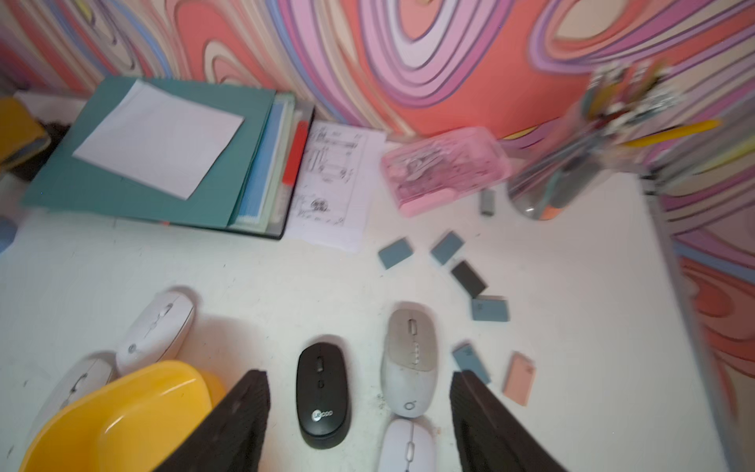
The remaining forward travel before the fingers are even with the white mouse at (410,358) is 0.15m.
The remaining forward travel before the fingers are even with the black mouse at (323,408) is 0.12m.
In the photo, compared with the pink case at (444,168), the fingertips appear lower.
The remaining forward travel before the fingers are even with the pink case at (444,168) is 0.37m.
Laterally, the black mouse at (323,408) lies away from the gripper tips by 0.05m left.
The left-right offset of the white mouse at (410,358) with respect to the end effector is 0.05m right.
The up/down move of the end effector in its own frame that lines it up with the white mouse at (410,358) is 0.17m down.
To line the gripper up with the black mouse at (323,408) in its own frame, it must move 0.20m down.
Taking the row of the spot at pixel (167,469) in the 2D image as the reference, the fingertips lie above it.
